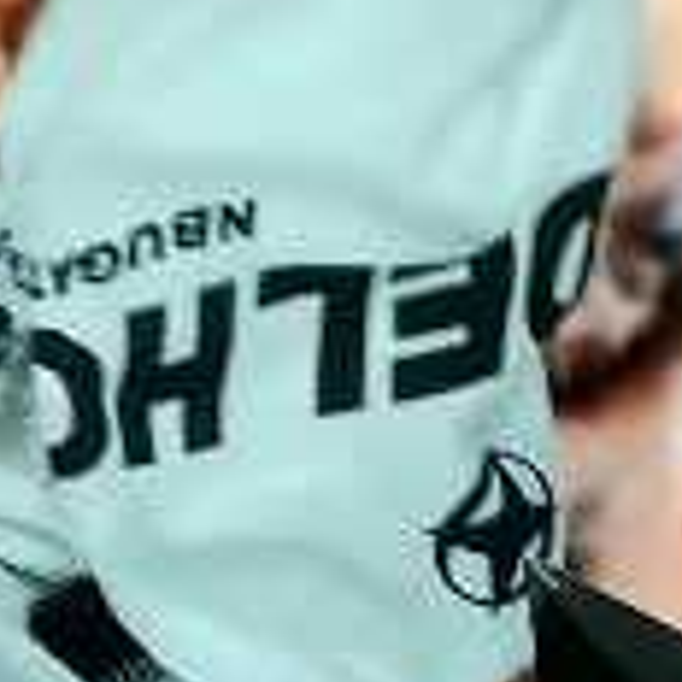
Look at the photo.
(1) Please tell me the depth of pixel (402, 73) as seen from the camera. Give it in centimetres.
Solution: 32.5cm
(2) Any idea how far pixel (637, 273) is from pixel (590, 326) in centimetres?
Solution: 1.7cm
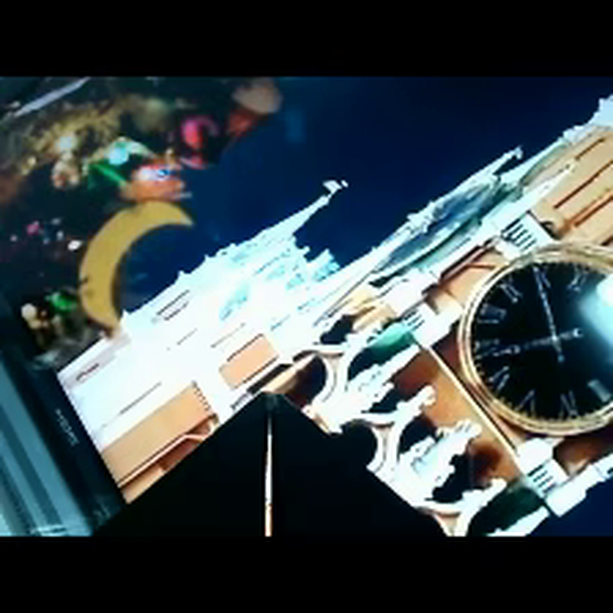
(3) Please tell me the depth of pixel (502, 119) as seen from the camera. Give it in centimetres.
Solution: 27.1cm
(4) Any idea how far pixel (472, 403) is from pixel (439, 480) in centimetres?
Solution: 3.2cm
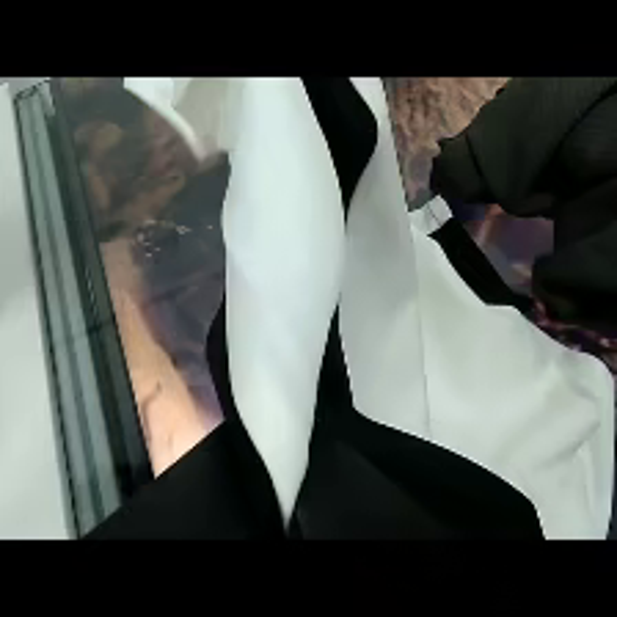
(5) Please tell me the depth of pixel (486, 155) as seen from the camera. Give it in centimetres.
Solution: 61.6cm
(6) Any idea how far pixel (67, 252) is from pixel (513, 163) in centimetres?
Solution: 49.9cm
